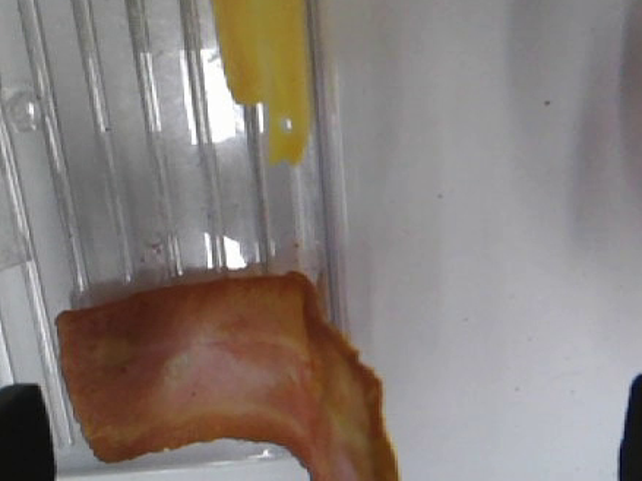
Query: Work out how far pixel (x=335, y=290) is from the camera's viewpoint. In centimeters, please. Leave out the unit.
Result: 17.4
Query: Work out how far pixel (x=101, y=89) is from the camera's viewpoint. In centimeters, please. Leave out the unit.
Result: 15.9
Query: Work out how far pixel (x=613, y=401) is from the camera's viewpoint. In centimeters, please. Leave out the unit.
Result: 18.5
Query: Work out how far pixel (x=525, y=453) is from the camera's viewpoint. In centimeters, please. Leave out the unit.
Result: 18.9
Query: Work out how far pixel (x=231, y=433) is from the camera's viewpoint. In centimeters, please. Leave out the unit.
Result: 18.0
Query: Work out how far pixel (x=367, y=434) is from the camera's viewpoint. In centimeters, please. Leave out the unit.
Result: 9.9
